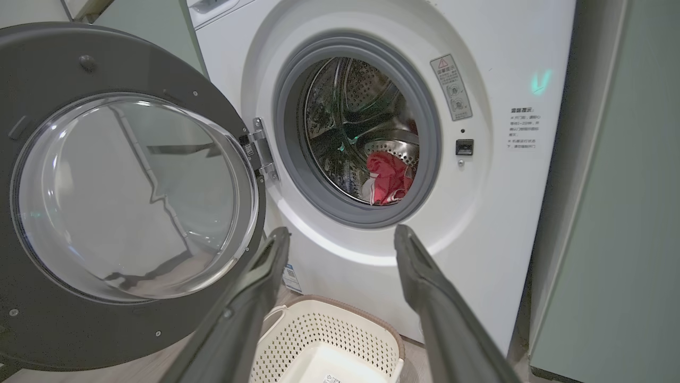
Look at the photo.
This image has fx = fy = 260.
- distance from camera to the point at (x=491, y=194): 34.4 centimeters
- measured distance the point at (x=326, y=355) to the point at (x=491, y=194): 52.1 centimeters
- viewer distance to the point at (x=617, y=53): 22.9 centimeters
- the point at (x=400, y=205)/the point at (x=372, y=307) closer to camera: the point at (x=400, y=205)
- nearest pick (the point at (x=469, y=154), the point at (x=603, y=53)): the point at (x=603, y=53)
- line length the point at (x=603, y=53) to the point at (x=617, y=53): 1.1 centimeters
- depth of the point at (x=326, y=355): 60.9 centimeters
